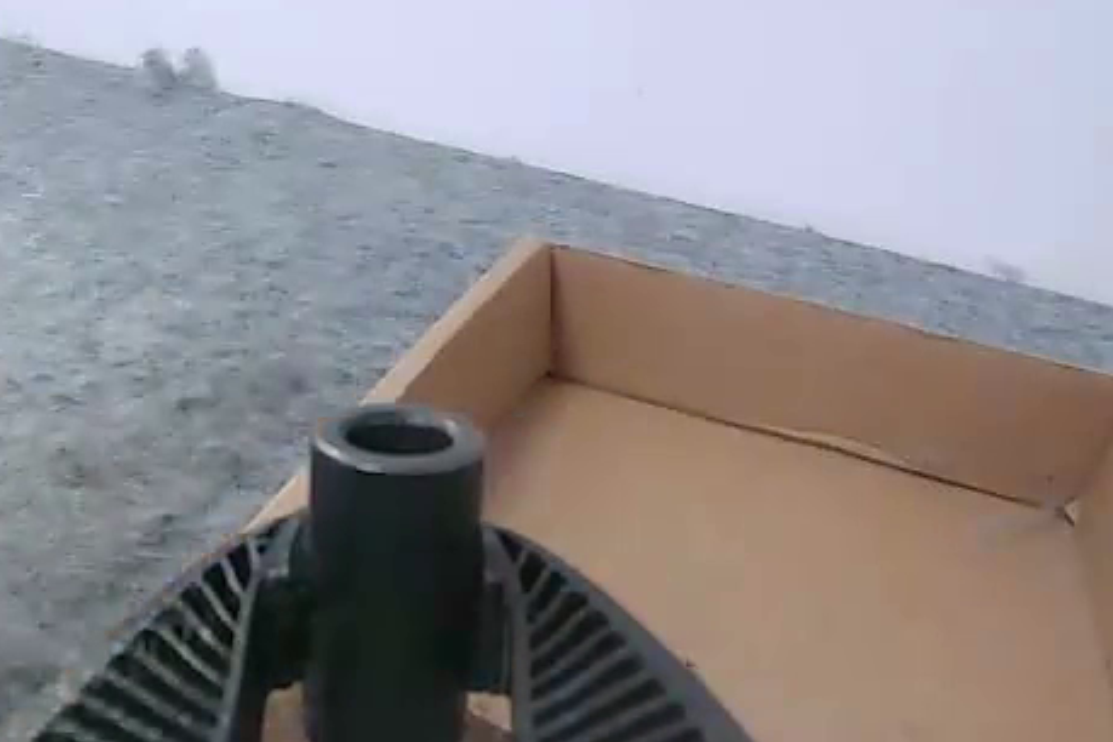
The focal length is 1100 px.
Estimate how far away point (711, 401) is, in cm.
31.5
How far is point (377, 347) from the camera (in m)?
0.339
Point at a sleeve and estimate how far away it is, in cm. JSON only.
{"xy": [394, 491], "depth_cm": 11.1}
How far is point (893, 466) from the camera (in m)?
0.300
